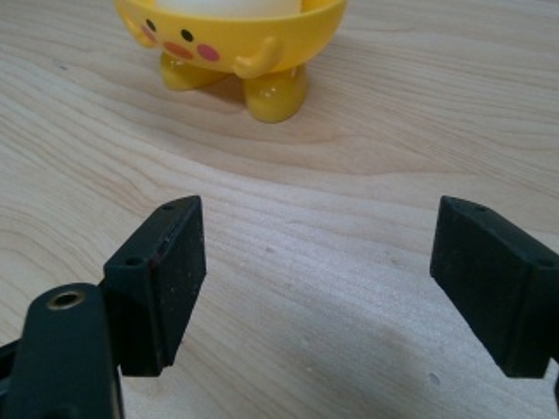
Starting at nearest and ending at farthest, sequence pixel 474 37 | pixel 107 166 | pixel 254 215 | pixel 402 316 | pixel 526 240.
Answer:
pixel 526 240, pixel 402 316, pixel 254 215, pixel 107 166, pixel 474 37

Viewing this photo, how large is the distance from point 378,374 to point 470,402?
0.028 meters

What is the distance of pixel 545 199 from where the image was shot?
148 mm

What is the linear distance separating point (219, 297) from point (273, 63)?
0.097m

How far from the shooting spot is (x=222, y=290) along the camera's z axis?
14.2 cm

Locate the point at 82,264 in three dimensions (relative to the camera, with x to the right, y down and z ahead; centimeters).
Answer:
(-8.0, 2.3, 15.7)

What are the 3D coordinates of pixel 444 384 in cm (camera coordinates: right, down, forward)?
(5.1, 5.4, 11.6)

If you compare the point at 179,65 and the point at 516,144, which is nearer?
the point at 516,144

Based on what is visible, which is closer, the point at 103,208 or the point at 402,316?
the point at 402,316

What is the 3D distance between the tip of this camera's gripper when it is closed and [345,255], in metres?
0.037

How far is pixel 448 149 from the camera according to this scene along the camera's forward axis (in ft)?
0.553

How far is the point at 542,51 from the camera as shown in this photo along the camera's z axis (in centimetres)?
19.9

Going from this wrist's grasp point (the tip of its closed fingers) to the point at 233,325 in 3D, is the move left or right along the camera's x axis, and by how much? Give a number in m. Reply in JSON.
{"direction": "left", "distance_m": 0.028}

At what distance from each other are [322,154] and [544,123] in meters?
0.103

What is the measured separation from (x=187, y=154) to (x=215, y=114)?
30mm

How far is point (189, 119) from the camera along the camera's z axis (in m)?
0.200

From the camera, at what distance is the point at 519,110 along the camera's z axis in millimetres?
176

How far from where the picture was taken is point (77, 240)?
164mm

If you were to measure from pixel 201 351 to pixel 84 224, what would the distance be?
82mm

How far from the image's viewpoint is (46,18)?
0.288 metres

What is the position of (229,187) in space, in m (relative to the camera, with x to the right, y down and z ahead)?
(-0.022, -0.010, 0.170)

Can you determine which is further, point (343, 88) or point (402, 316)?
point (343, 88)

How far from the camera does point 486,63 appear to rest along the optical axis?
0.199 m

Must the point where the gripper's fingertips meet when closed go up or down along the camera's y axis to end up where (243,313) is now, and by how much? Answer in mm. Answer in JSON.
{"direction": "down", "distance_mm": 31}

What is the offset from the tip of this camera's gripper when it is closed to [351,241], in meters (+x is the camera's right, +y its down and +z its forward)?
(0.017, 0.006, 0.035)

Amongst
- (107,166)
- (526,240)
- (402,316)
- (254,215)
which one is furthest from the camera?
(107,166)

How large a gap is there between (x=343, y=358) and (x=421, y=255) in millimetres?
48
